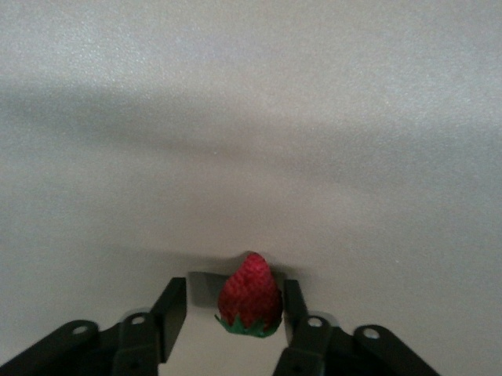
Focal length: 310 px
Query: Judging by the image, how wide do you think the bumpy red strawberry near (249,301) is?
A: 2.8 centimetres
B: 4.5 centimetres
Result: A
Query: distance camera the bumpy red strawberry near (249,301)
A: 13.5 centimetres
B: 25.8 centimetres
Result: A
